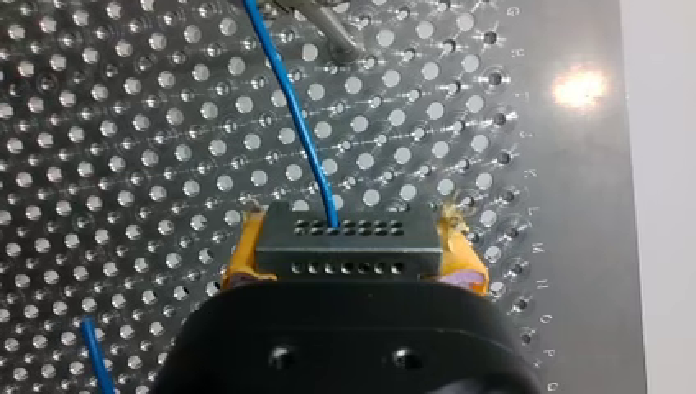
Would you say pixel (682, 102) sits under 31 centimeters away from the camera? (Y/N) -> Y
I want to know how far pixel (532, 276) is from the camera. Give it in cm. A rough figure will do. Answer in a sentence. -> The range from the camera to pixel (532, 276) is 27 centimeters.
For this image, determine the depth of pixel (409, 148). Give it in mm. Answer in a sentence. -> The z-distance from the camera to pixel (409, 148) is 261 millimeters.
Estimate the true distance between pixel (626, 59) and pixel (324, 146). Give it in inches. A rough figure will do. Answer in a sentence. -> The segment joining pixel (626, 59) and pixel (324, 146) has a length of 6 inches.
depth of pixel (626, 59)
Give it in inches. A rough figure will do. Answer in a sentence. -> From where the picture was taken, pixel (626, 59) is about 10 inches away.
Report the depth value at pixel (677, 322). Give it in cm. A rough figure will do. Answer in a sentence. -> The z-distance from the camera to pixel (677, 322) is 27 centimeters.
